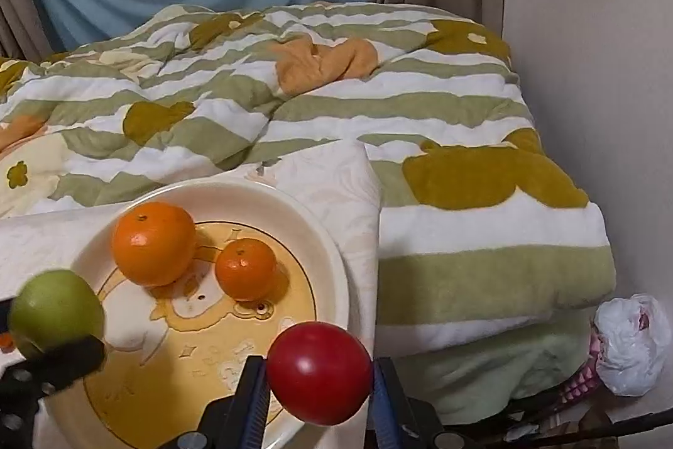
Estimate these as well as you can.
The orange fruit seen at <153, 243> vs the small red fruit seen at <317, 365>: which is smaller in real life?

the small red fruit

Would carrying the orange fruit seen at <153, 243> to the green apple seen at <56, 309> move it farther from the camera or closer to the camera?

closer

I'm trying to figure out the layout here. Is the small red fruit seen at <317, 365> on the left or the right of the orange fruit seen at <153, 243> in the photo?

right

